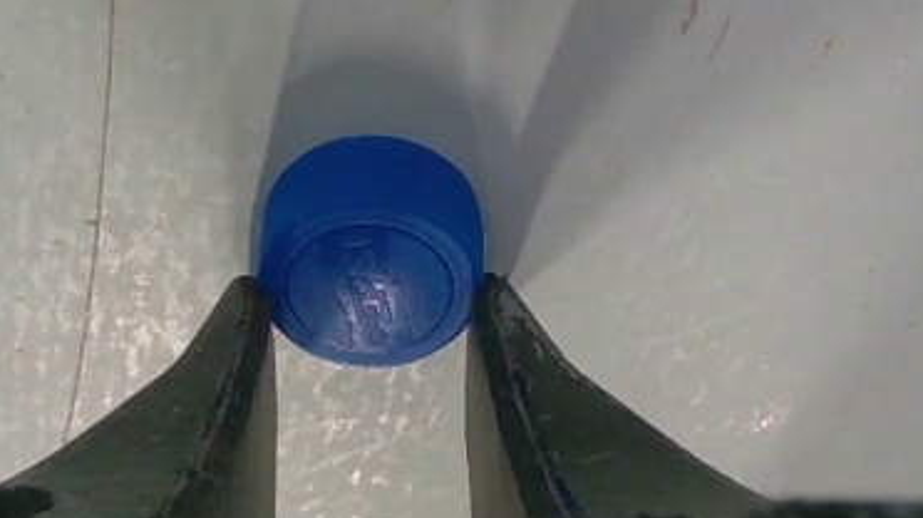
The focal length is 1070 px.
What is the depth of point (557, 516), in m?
0.074
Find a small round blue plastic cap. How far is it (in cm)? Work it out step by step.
Pixel: (375, 246)
Opposite edges: (372, 137), (372, 365)
Size in pixels = 365 − 137 = 228 px
Physical size ≈ 3.0 cm
Distance from the camera = focal length × physical size ÷ size in pixels = 1070 × 3.0 ÷ 228 = 14.1 cm
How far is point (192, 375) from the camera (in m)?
0.106
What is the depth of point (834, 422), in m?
0.167
